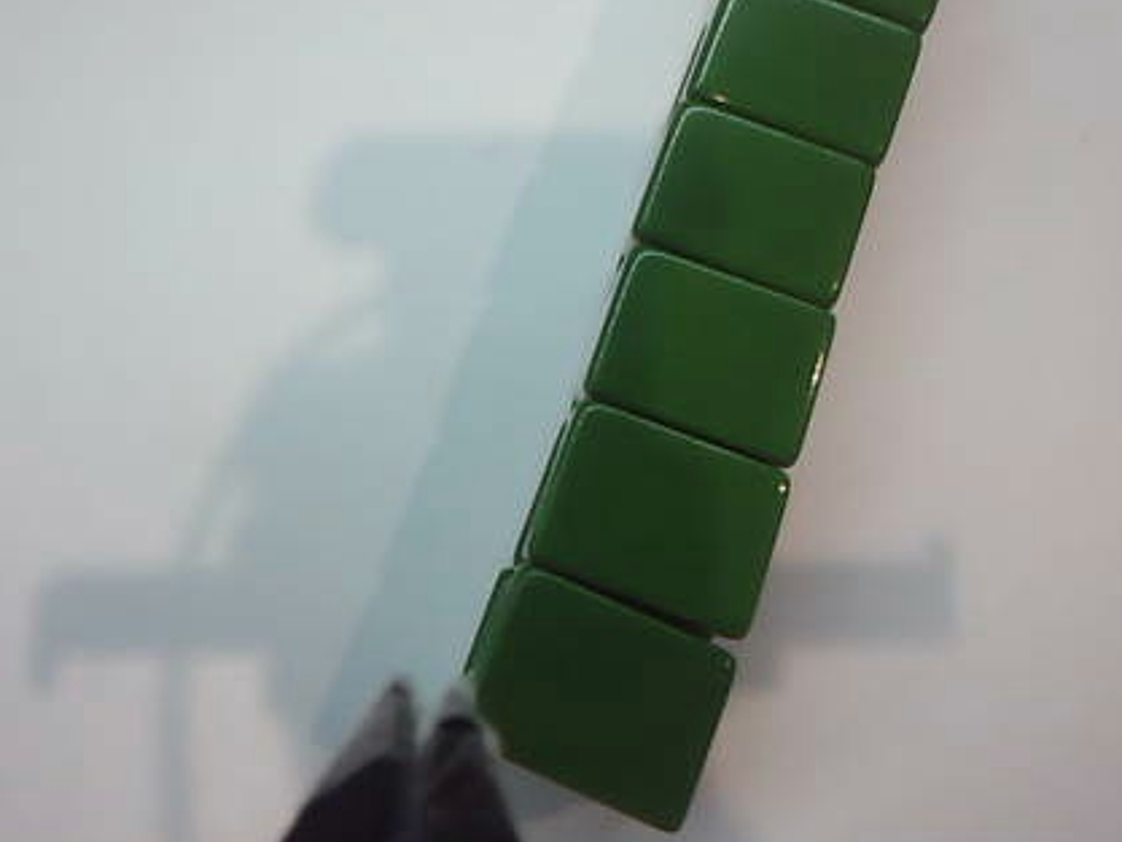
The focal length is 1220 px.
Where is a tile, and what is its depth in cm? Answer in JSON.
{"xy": [601, 695], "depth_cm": 22.1}
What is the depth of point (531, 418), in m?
0.28
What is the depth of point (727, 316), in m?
0.24
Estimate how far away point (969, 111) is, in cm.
30.7
